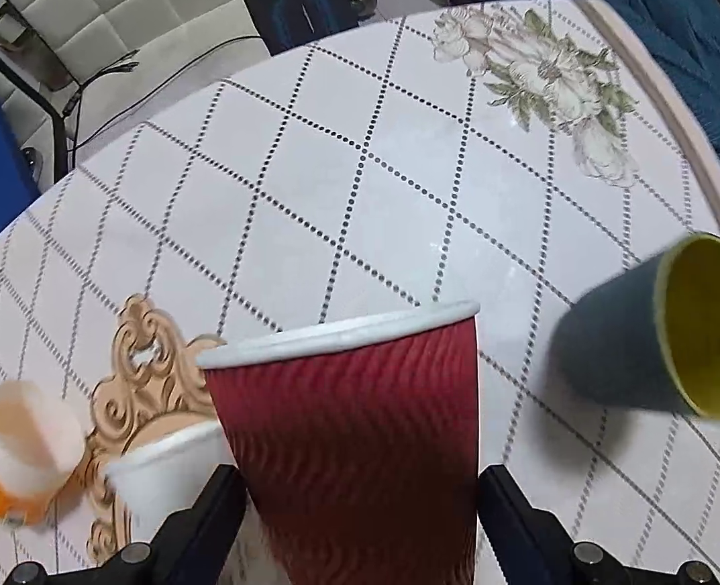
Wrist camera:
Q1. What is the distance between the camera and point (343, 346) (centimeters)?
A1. 7.7 centimetres

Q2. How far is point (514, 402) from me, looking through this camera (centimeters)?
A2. 20.9 centimetres

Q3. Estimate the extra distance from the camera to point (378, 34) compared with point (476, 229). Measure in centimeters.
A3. 3.8 centimetres

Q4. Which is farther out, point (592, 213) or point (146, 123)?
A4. point (146, 123)

